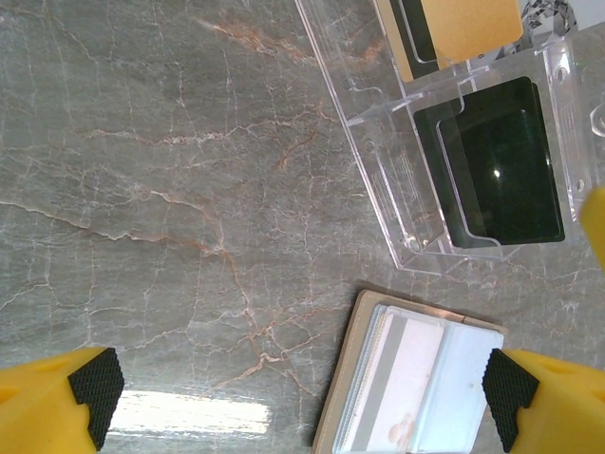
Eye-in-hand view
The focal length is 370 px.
**Question:** Is the separation between the spot at <187, 357> and the camera under 10 centimetres?
**Answer:** No

**Question:** Is the separation between the spot at <414, 388> and the camera under 40 centimetres?
**Answer:** Yes

**Question:** Is the separation between the spot at <65, 51> and the camera under 30 centimetres?
**Answer:** Yes

**Question:** Is the separation between the spot at <302, 22> and the camera under 30 centimetres?
**Answer:** Yes

**Question:** Is the separation between the spot at <521, 290> and the camera under 72 centimetres?
**Answer:** Yes

**Question:** Is the separation between the spot at <366, 282> and the camera under 30 centimetres?
**Answer:** Yes

**Question:** What is the depth value of the spot at <423, 226> (cm)? A rough figure will do.
**Answer:** 25

